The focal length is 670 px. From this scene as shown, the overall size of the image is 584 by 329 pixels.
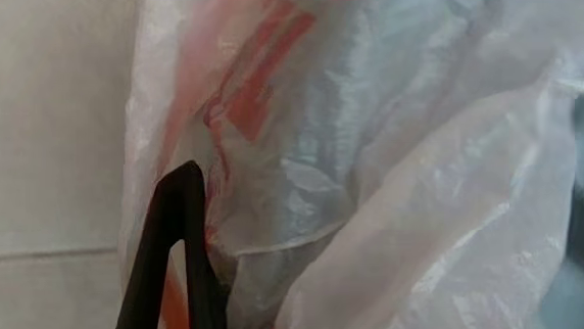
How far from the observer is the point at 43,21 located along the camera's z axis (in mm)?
322

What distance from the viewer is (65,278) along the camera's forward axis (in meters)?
0.344

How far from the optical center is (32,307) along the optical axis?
1.112ft

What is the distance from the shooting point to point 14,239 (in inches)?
13.02

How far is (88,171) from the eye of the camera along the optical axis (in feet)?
1.117

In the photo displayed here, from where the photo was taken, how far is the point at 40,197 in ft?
1.091

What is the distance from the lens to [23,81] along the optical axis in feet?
1.056

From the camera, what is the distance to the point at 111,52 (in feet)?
1.105
